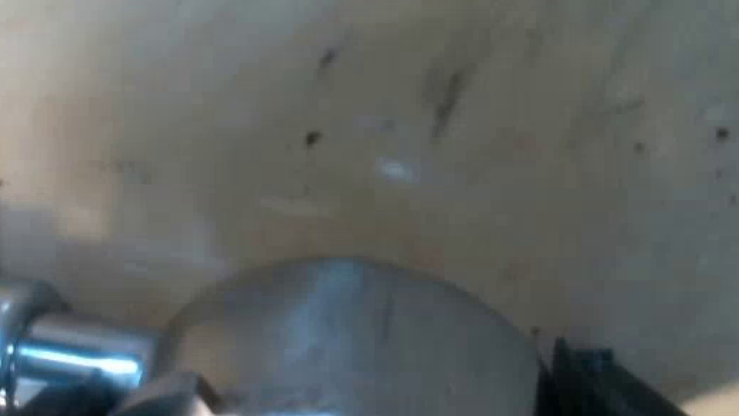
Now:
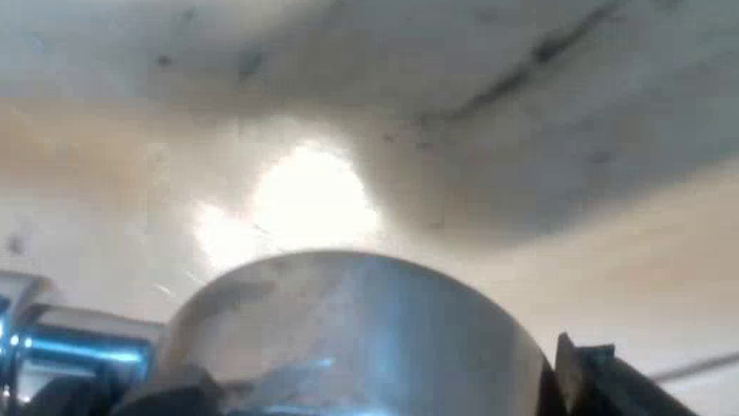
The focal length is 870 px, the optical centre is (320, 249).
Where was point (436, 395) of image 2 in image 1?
moved
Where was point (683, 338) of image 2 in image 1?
out of view
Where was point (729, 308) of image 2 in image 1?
out of view
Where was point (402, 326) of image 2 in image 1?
moved
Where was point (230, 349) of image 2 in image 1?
moved
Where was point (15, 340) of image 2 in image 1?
moved
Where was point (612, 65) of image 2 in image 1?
out of view
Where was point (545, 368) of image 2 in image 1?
on the gripper
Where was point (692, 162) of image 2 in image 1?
out of view
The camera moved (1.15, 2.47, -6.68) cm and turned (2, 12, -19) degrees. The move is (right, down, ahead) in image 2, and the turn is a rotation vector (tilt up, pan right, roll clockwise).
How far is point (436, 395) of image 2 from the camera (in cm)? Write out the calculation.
Match in image 1: it moved, so can't triangulate
Depth by eye ≈ 9.2 cm
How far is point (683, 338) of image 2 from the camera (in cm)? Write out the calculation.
Match in image 1: out of view, so can't triangulate
Depth by eye ≈ 17.5 cm
